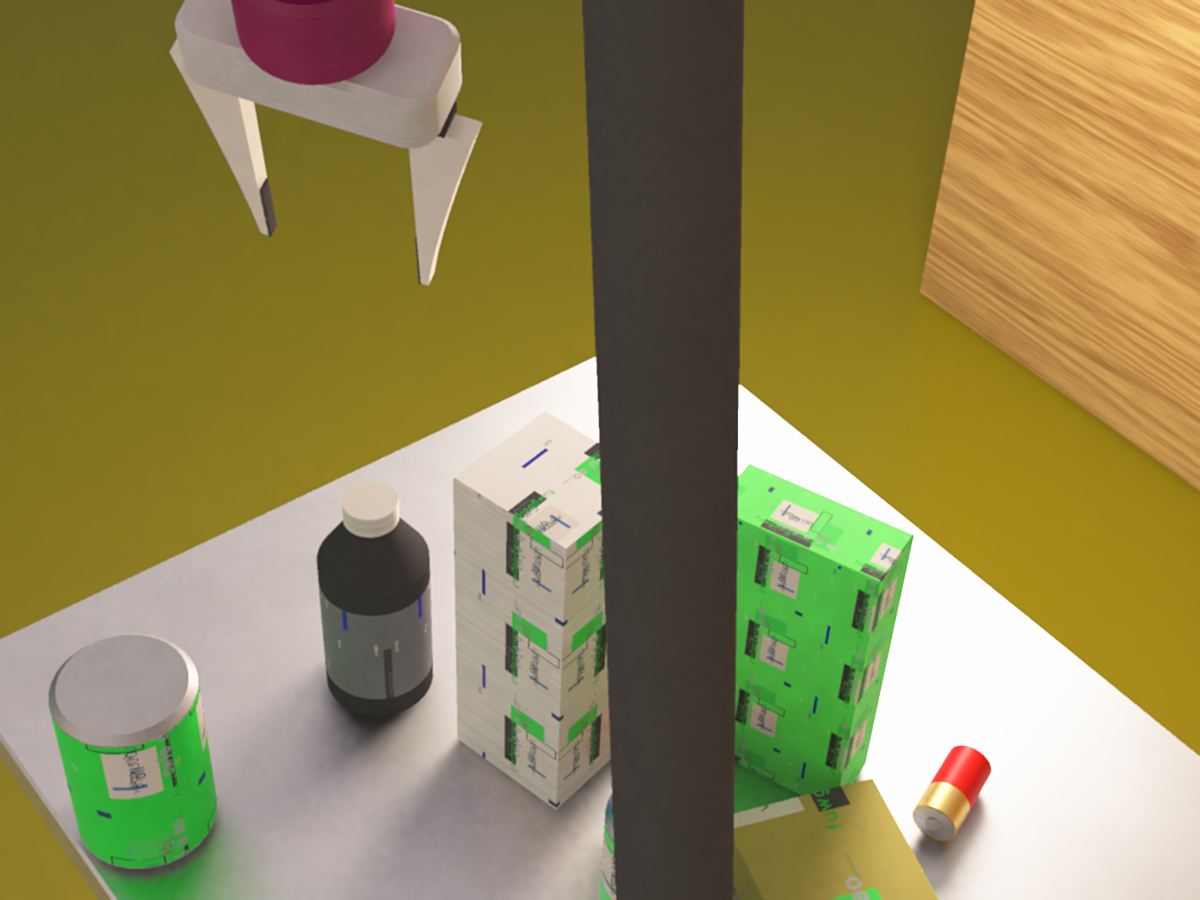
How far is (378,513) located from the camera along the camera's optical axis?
102.0 centimetres

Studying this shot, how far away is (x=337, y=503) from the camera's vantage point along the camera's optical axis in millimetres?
1226

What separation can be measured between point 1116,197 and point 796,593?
1460 mm

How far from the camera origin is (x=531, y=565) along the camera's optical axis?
37.24 inches

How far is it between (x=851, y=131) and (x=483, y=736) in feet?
6.666

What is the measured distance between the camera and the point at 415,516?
1221 mm

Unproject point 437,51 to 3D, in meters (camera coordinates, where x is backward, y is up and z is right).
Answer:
(-0.702, 0.145, -0.059)

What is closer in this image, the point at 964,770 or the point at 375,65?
the point at 375,65

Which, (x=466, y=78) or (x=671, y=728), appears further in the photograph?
(x=466, y=78)

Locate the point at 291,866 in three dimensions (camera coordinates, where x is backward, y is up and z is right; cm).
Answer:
(-102.4, -22.1, -16.4)

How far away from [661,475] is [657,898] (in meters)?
0.175

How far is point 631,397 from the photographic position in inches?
21.26

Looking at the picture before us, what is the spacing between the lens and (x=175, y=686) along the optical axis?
0.969 metres

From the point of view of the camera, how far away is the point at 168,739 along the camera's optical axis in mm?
958

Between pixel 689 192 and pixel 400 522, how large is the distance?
22.35 inches

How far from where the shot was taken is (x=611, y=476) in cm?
56.3

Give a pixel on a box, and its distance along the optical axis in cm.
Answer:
(811, 630), 98.6 cm

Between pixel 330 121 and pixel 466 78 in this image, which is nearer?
pixel 330 121
